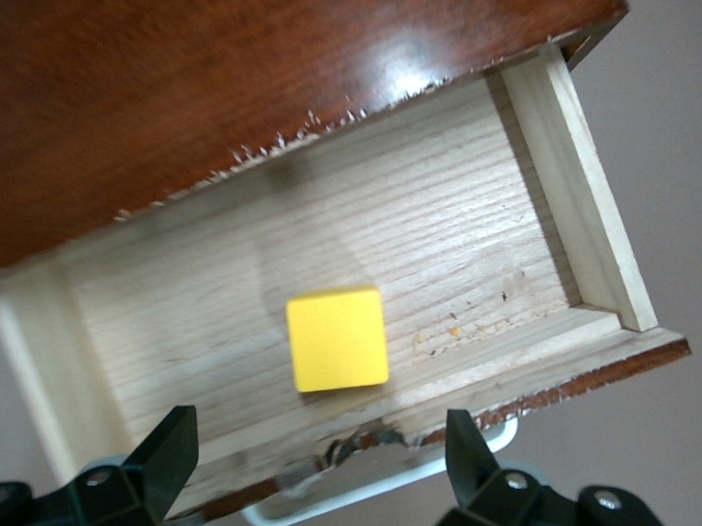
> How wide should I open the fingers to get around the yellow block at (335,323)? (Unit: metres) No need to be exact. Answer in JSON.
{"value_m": 0.05}
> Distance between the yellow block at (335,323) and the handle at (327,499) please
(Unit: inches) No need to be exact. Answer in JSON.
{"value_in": 4}
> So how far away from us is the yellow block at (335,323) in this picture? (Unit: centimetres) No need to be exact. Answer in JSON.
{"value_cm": 22}
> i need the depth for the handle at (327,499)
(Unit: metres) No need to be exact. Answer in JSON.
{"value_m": 0.24}
